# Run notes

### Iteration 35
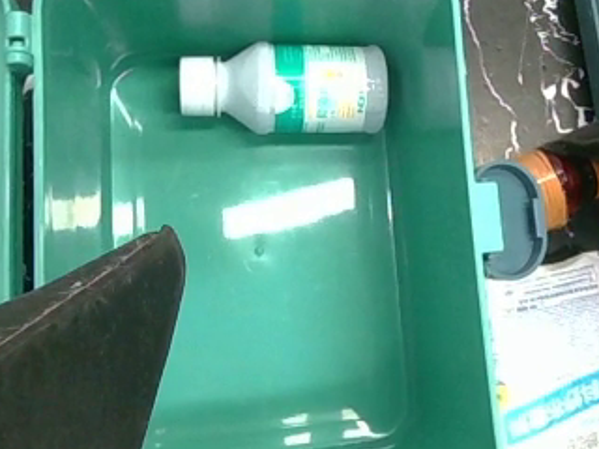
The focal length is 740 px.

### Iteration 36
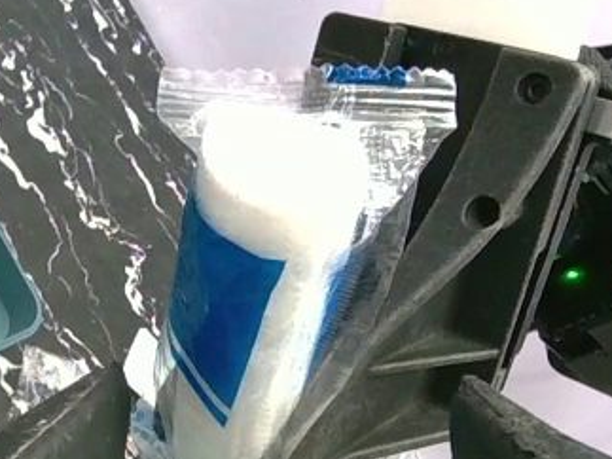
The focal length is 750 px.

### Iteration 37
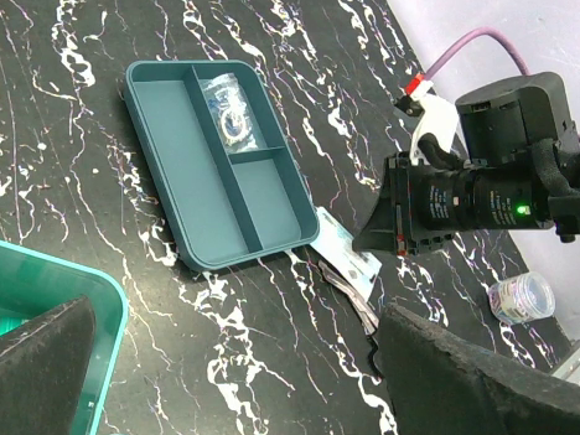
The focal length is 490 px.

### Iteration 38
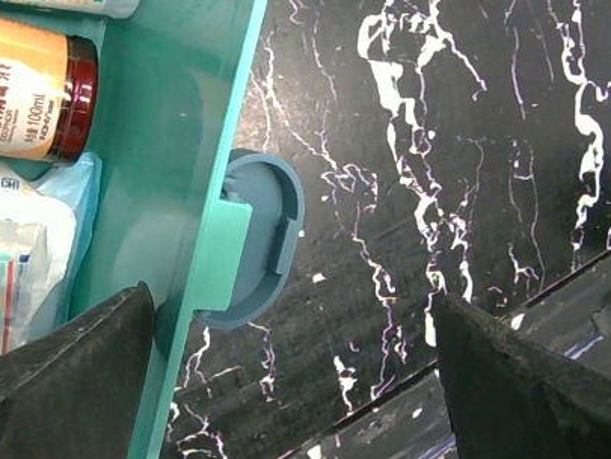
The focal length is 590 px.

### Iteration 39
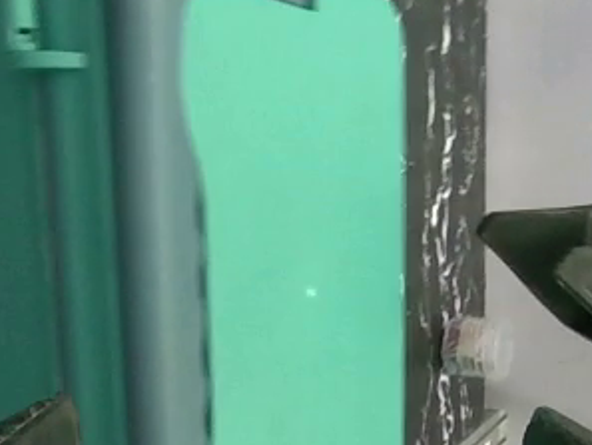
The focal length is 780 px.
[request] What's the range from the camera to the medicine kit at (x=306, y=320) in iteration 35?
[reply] ~15 inches
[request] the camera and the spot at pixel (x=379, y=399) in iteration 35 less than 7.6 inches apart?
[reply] no
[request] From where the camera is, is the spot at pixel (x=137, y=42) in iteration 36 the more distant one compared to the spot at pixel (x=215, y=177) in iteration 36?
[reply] yes
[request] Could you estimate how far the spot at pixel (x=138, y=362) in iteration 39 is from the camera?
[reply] ~8 inches
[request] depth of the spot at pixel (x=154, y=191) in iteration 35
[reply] ~15 inches
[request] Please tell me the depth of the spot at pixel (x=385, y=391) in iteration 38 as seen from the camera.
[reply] ~14 inches
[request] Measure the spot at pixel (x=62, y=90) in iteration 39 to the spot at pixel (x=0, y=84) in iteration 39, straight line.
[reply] ~1 inch
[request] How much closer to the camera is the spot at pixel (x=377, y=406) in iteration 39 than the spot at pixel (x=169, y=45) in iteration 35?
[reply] 3 inches
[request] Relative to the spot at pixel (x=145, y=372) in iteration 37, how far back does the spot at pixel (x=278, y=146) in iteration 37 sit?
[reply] ~6 inches
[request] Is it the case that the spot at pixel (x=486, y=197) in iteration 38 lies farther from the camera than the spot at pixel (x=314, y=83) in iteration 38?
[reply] yes
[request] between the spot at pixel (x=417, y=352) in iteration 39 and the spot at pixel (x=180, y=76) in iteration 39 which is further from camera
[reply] the spot at pixel (x=417, y=352) in iteration 39
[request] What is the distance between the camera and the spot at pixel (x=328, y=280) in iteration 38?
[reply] ~12 inches
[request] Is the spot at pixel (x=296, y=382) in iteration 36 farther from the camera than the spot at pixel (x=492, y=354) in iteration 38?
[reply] yes
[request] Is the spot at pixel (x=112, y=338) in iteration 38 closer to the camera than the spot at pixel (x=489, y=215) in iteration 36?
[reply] yes
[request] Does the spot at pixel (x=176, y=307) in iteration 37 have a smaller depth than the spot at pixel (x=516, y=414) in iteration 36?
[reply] no
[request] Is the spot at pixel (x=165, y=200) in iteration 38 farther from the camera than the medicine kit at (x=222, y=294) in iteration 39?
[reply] no
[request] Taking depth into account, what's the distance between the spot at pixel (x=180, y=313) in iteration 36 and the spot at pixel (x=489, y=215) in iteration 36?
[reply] ~3 inches
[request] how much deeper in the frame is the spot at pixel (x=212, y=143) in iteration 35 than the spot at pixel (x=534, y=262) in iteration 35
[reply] ~4 inches
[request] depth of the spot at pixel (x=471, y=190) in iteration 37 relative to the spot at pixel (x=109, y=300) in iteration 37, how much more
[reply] ~6 inches
